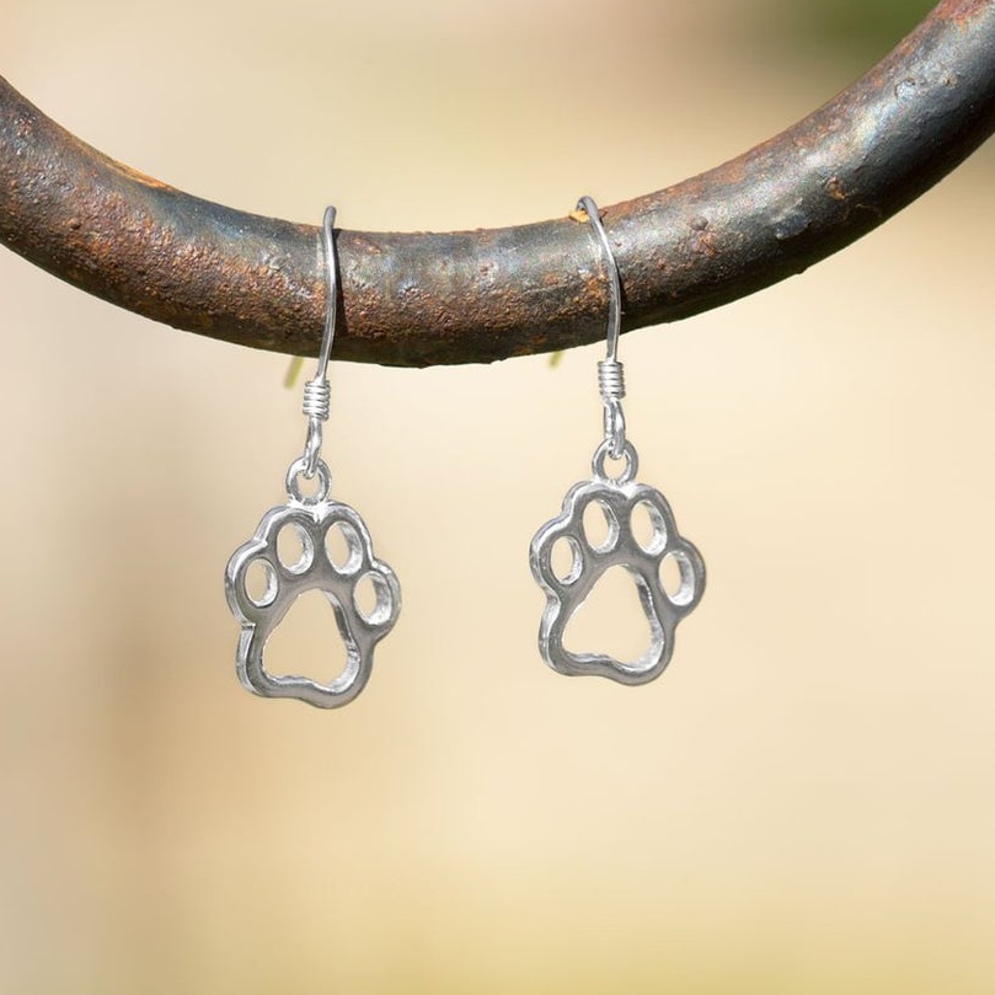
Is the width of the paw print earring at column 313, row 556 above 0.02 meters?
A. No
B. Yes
A
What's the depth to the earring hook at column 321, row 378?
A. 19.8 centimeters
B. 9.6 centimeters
A
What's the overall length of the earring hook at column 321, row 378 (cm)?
1.8 centimeters
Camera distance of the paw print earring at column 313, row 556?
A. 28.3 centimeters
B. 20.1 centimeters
B
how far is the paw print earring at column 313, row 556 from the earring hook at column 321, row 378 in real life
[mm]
12 millimeters
